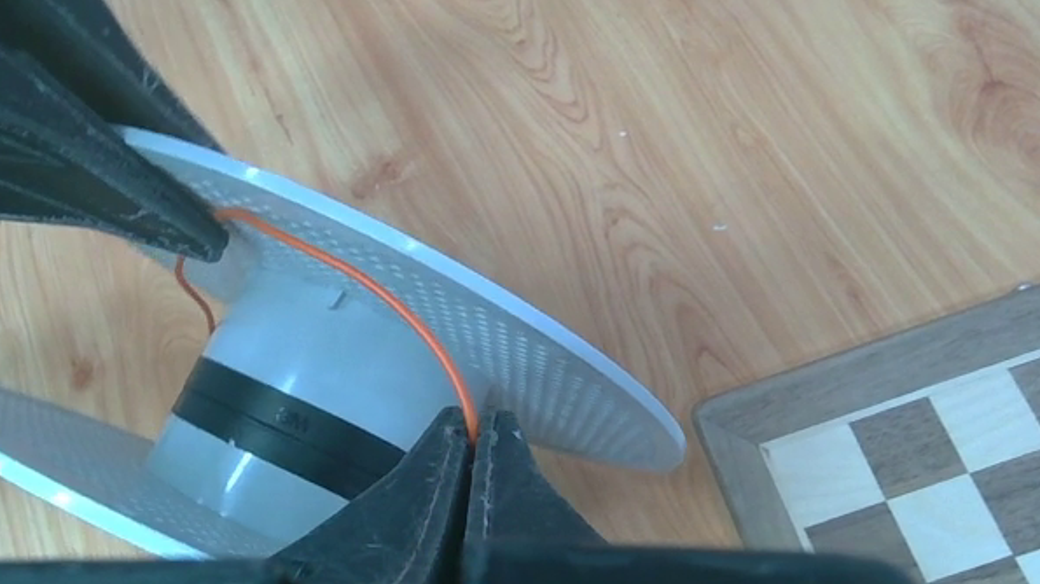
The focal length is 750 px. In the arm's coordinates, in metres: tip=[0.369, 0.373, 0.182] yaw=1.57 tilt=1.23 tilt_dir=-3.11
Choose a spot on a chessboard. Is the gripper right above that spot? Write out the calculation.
Chessboard: pixel (1032, 478)
Going straight down, the gripper lands at: (532, 522)
Offset right in the picture ≈ 0.177 m
Offset up in the picture ≈ 0.008 m
Picture right, in the arm's axes = (cos(yaw), sin(yaw)) = (cos(1.57), sin(1.57)) = (0.001, 1.000)
Picture up, in the arm's axes = (-sin(yaw), cos(yaw)) = (-1.000, 0.001)
Move = offset right × picture right + offset up × picture up = 0.177 × (0.001, 1.000) + 0.008 × (-1.000, 0.001) = (-0.008, 0.177) m
Goal = tip + move = (0.369, 0.373) + (-0.008, 0.177) = (0.361, 0.550) m
Distance to move = √((-0.008)² + 0.177²) = 0.177 m
Lined up (within 0.02 m)? 0.177 ≥ 0.02, so no
